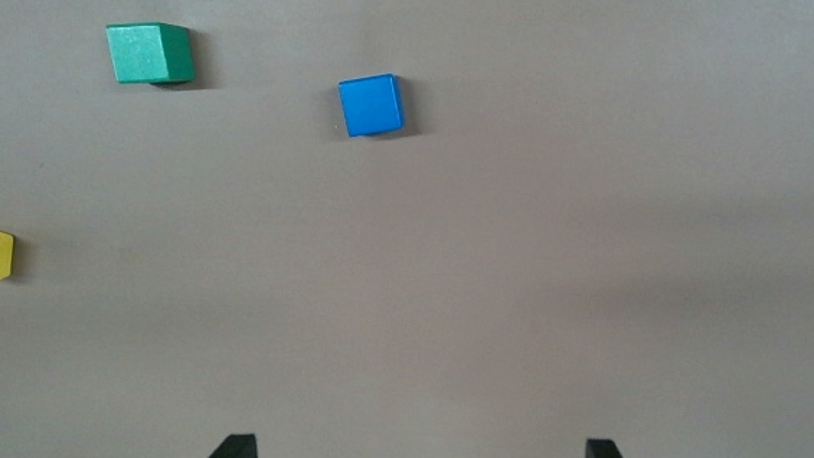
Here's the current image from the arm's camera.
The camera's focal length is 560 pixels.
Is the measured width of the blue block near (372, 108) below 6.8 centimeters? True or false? true
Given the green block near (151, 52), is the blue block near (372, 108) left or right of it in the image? right
